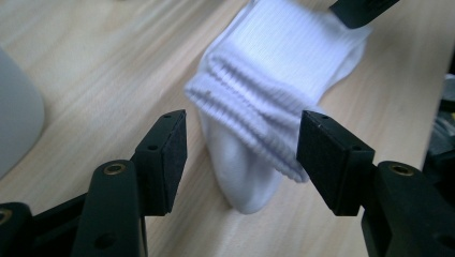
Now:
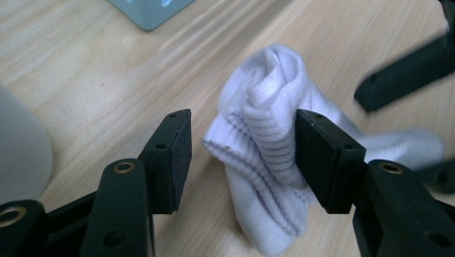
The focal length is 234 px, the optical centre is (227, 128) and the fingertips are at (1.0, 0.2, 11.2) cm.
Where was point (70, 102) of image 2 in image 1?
[56, 63]
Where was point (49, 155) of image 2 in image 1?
[41, 110]
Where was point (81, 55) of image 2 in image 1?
[62, 21]
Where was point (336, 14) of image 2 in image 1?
out of view
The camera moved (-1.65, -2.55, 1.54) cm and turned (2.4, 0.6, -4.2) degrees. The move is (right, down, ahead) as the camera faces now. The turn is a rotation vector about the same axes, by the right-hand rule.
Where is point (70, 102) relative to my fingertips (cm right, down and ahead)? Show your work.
Match in image 1: (56, 63)
Lens distortion: small
Without the rotation = (56, 63) rotated by (-2.4, -0.6, 4.2) degrees = (59, 61)
Shift in y = 61 − 102 = -41 px
Pixels from centre = 61 − 128 = -67 px
Depth = (focal length × move down − pixels from centre × move ahead) ÷ shift = (234 × (-2.55) − (-67) × 1.54) ÷ (-41) = (-596.7 − (-103.18)) ÷ (-41) = -493.52 ÷ (-41) = 12.0 cm
Right of the camera ≈ -8.2 cm
Down from the camera ≈ -1.4 cm
Offset = (right, down, depth) − fingertips = (-8.2, -1.4, 12.0) − (1.0, 0.2, 11.2) = (-9.2, -1.6, 0.8) cm
Between the fingers? no
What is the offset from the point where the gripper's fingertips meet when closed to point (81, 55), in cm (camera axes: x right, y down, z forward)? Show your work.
Match in image 1: (62, 21)
Lens distortion: small
Without the rotation = (62, 21) rotated by (-2.4, -0.6, 4.2) degrees = (69, 20)
Shift in y = 20 − 55 = -35 px
Pixels from centre = 20 − 128 = -108 px
Depth = (focal length × move down − pixels from centre × move ahead) ÷ shift = (234 × (-2.55) − (-108) × 1.54) ÷ (-35) = (-596.7 − (-166.32)) ÷ (-35) = -430.38 ÷ (-35) = 12.3 cm
Right of the camera = (x − centre x) × depth ÷ focal length = (81 − 227) × 12.3 ÷ 234 = -7.7 cm
Down from the camera = (y − centre y) × depth ÷ focal length = (55 − 128) × 12.3 ÷ 234 = -3.8 cm
Offset = (right, down, depth) − fingertips = (-7.7, -3.8, 12.3) − (1.0, 0.2, 11.2) = (-8.7, -4.0, 1.1) cm
Between the fingers? no
